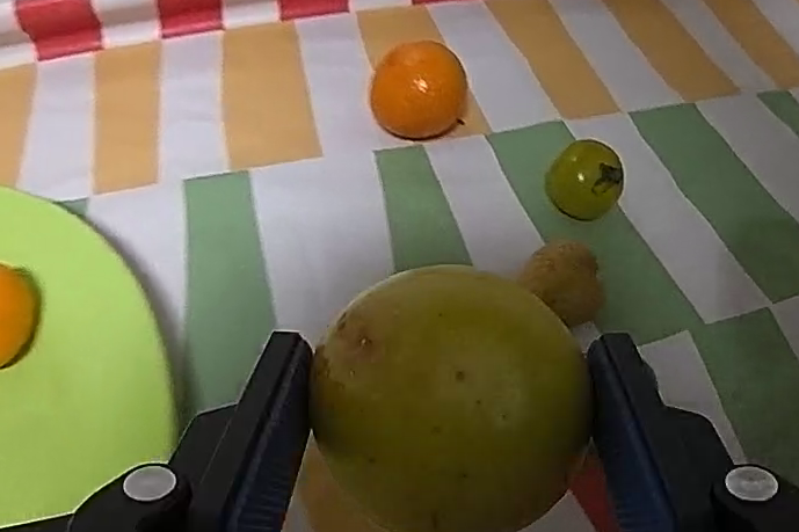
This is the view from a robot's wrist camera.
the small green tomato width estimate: 3 centimetres
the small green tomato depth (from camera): 25 centimetres
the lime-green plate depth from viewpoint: 17 centimetres
